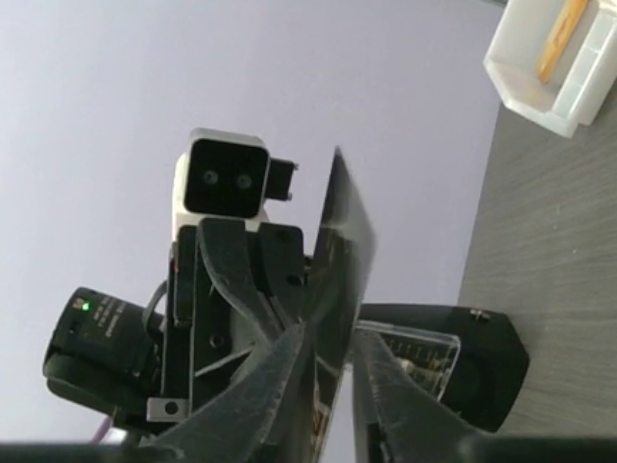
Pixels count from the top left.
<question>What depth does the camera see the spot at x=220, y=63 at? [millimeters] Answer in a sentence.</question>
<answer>In camera coordinates, the spot at x=220, y=63 has a depth of 878 mm.</answer>
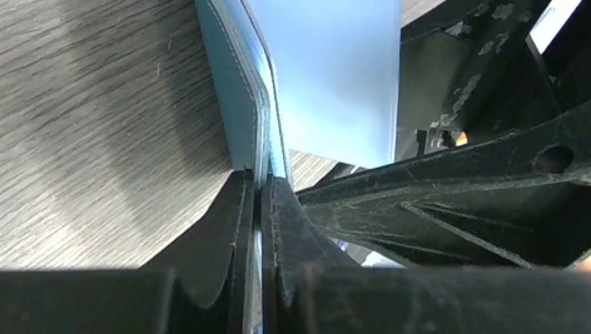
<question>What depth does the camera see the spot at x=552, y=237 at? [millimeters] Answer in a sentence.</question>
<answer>In camera coordinates, the spot at x=552, y=237 has a depth of 171 mm.</answer>
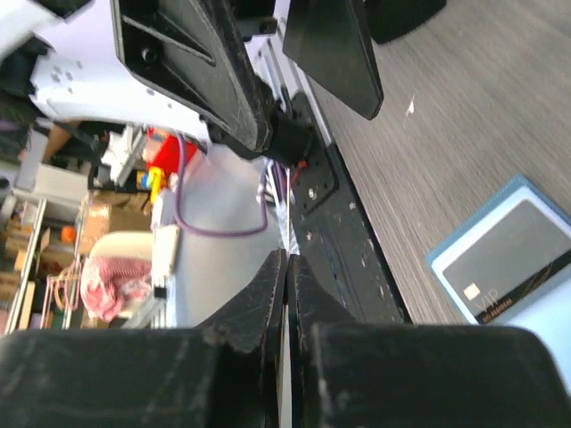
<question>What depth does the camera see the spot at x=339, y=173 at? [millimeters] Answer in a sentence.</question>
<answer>In camera coordinates, the spot at x=339, y=173 has a depth of 464 mm.</answer>
